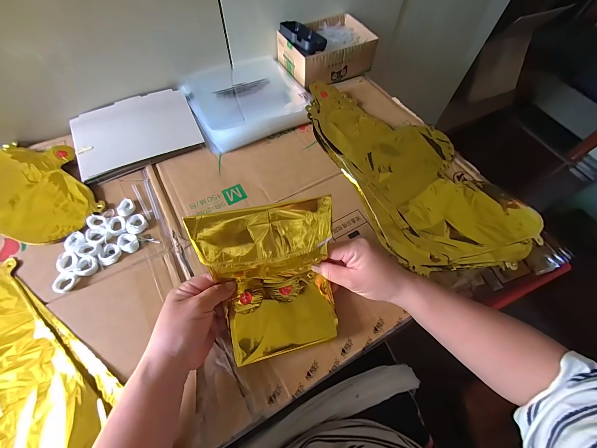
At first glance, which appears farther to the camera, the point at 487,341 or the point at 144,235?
the point at 144,235

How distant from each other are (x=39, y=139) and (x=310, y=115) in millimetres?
531

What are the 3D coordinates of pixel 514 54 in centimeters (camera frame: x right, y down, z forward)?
(100.6, -78.8, 121.5)

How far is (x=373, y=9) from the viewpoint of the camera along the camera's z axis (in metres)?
0.66

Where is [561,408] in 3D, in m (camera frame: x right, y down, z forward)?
(0.246, 0.172, 0.244)

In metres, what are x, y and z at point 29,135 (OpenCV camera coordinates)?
(-0.511, -0.168, 0.497)

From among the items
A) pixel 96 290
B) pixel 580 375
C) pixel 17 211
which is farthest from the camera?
pixel 17 211

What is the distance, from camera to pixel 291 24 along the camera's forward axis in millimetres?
568

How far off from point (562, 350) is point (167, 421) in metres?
0.41

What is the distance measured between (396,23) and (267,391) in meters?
0.88

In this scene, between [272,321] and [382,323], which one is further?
[382,323]

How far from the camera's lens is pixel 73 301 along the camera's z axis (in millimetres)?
348

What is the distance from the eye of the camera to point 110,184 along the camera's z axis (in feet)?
1.45

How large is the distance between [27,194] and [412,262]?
0.61m

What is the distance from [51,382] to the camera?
0.967 feet

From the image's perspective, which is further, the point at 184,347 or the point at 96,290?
the point at 96,290

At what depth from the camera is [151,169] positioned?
0.46m

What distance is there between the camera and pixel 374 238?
0.41m

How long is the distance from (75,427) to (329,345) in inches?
11.63

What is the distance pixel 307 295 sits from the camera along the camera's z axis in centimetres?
33.6

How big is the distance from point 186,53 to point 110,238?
50.9 cm

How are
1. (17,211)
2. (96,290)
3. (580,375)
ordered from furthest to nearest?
(17,211) > (96,290) > (580,375)

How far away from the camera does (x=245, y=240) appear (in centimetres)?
27.9
